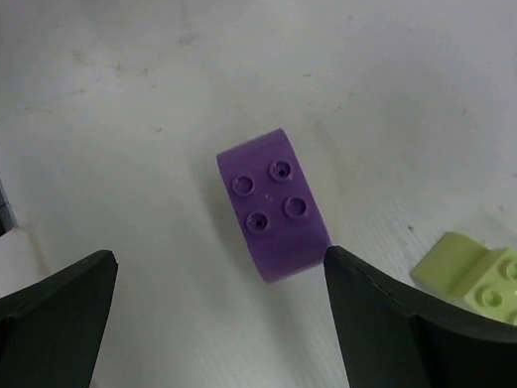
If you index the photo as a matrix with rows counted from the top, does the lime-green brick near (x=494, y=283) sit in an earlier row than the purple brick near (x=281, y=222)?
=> No.
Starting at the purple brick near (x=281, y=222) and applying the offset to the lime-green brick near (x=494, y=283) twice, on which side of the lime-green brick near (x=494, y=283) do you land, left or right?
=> Right.
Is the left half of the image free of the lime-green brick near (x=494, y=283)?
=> Yes.
